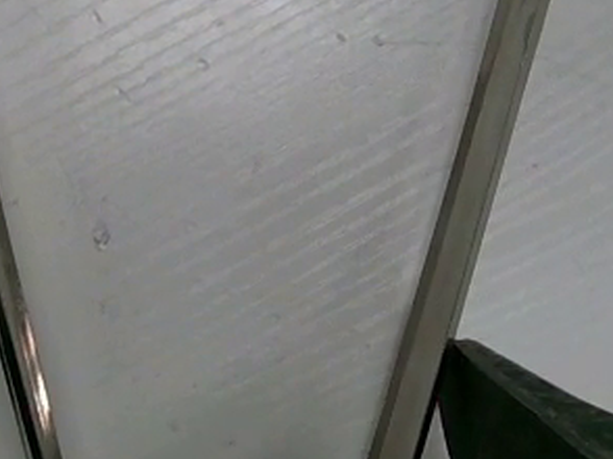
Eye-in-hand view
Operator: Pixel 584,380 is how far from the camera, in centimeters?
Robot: 16.3 centimeters.
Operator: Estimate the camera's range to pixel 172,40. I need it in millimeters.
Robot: 154 millimeters.
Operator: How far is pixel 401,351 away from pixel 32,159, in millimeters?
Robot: 79 millimeters.
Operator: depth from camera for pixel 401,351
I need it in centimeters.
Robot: 15.8 centimeters.
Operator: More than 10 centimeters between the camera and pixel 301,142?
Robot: Yes.
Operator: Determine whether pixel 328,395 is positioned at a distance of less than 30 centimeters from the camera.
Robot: Yes.
